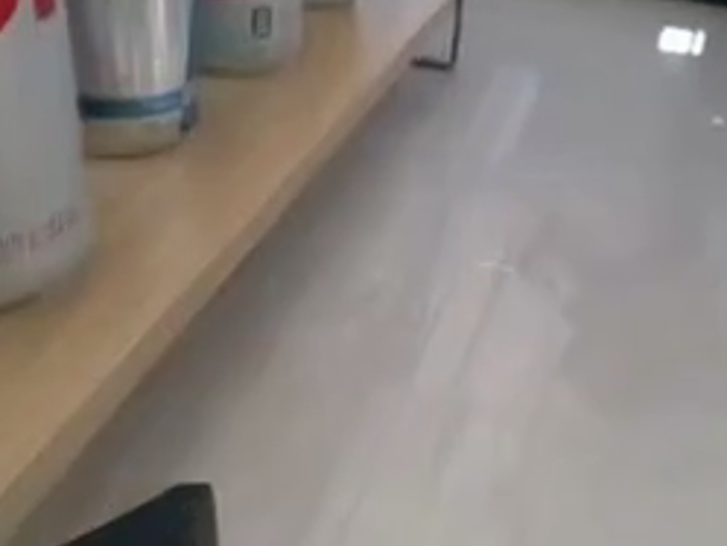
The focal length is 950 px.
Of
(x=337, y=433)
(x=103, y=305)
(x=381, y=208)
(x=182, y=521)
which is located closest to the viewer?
(x=182, y=521)

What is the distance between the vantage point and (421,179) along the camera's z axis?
43.1 cm

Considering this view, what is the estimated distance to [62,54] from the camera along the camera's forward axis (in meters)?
0.233

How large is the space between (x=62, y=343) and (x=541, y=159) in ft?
0.917

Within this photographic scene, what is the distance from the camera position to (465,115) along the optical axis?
49.2 centimetres

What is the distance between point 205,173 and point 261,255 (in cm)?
6.6

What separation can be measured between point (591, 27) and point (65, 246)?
18.31 inches

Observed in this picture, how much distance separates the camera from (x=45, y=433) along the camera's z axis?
208 mm

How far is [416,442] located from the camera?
29.0cm

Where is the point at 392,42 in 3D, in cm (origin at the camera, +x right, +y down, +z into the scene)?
(1.4, -10.2, 43.6)

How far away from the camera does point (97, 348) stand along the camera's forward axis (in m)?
0.234

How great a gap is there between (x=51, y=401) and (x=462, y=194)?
24.3cm

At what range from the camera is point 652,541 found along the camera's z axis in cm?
25.7

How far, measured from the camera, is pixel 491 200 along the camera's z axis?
418mm

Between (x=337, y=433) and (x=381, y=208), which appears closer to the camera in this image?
(x=337, y=433)

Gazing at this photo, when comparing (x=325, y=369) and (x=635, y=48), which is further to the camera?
(x=635, y=48)

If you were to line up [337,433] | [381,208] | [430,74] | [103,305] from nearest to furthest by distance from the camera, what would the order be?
[103,305], [337,433], [381,208], [430,74]

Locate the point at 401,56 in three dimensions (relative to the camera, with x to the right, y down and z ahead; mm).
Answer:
(18, -95, 431)

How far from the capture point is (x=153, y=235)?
0.280 meters

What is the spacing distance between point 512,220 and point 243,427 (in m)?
0.166

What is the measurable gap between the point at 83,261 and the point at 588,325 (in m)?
0.178

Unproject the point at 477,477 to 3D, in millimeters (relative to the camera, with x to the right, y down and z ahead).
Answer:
(34, 61, 277)

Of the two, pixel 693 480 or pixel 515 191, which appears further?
pixel 515 191
